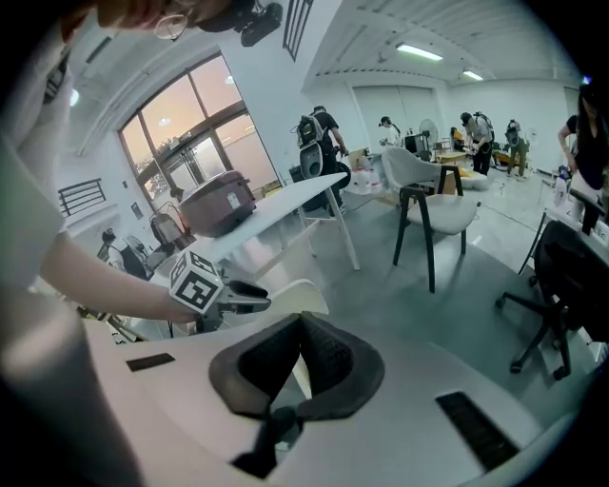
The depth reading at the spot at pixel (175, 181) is 280 centimetres.
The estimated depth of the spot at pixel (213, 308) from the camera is 21 centimetres.
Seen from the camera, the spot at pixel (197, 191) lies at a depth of 43 centimetres.
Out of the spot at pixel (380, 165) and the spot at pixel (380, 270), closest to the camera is the spot at pixel (380, 270).
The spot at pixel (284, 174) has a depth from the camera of 314 centimetres.
